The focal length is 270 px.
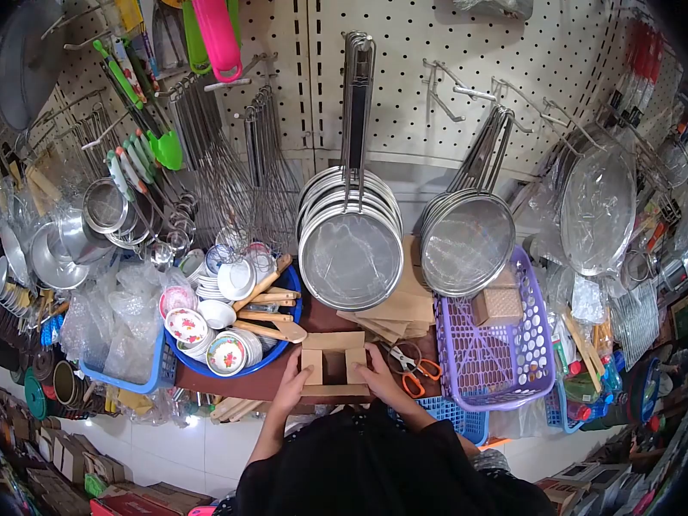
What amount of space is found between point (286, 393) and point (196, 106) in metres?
0.50

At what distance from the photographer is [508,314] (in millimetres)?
607

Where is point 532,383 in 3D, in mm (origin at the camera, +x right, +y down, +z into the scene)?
(504, 329, 508)

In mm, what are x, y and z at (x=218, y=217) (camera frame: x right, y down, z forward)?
(-279, -92, 541)

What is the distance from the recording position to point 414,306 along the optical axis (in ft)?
1.77

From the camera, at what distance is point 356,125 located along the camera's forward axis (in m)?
0.29

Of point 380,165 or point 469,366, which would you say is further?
point 469,366

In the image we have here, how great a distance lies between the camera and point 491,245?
47.4 cm

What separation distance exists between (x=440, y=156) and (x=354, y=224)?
22.0 cm

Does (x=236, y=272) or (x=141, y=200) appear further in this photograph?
(x=236, y=272)

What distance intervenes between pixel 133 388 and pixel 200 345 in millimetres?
263

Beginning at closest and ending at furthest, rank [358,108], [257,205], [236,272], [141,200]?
[358,108]
[141,200]
[236,272]
[257,205]

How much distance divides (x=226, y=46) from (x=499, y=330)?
2.816 feet

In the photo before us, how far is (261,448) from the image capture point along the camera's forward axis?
14.95 inches

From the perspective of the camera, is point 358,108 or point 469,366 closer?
point 358,108

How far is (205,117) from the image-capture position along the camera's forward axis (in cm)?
29.9

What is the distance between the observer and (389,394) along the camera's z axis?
0.45 meters

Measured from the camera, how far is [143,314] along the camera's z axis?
0.50 m

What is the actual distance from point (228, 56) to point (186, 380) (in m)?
0.71

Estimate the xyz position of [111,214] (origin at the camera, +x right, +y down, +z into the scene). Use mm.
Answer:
(-413, -80, 330)

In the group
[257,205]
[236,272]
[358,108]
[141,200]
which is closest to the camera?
[358,108]

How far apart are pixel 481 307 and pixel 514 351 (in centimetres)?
19.1

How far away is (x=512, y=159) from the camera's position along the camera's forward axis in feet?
1.42
